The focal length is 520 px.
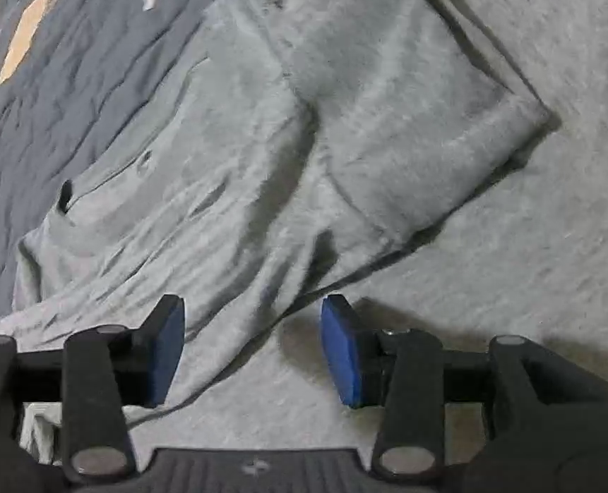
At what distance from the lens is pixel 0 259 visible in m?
0.480

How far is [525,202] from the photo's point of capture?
0.134m

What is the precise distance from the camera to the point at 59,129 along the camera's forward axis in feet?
1.469

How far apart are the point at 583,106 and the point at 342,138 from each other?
81mm

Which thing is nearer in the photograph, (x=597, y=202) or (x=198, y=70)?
(x=597, y=202)

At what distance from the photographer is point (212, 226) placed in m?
0.219

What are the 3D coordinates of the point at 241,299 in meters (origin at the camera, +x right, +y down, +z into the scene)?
(-0.023, 0.020, 0.197)

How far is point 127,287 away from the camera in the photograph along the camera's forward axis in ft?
0.843

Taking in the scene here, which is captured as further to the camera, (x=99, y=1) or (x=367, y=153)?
(x=99, y=1)

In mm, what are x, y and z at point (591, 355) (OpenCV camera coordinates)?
(71, 29, 115)

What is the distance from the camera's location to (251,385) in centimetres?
19.3

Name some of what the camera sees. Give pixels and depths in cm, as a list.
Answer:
- crumpled shirt (331,132): 18.0 cm

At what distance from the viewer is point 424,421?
2.80 inches

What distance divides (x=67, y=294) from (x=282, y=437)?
0.183 m

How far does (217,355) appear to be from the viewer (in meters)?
0.200

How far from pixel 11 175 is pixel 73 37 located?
0.172 meters

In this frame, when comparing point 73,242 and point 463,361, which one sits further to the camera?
point 73,242
